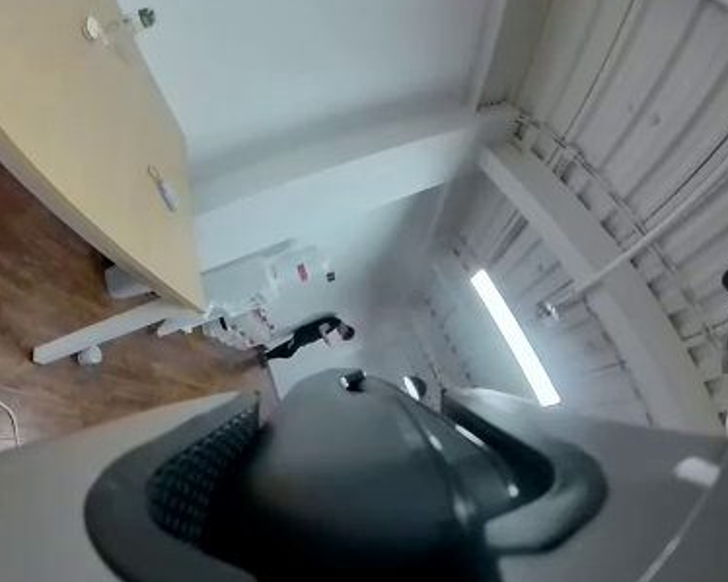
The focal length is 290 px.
how far apart the spot at pixel (590, 279) and the spot at pixel (302, 59)
(in metres) Digits only.
Answer: 1.80
Give me the range from the camera to the spot at pixel (302, 59). (in metres) Digits only.
Answer: 1.04
Estimate how far from the lens the spot at pixel (380, 106) is. (in metres) Digits only.
Answer: 1.43
Quick check: how far is the spot at pixel (172, 382) from the spot at pixel (409, 287)? (in metres) Digits only.
Answer: 3.03
What's the straight distance from the spot at pixel (380, 106) over to the spot at pixel (254, 61)? (in metres) Digits only.
Answer: 0.73
Need the closer of the spot at pixel (472, 181) and the spot at pixel (409, 287) to the camera.
Answer: spot at pixel (472, 181)
Determine whether the spot at pixel (172, 382) is positioned at a distance of less than 3 meters from the camera. Reply YES or NO.
Answer: YES
what is distance of the spot at pixel (590, 279) to the camera
(in metres) Digits only.
Answer: 1.39
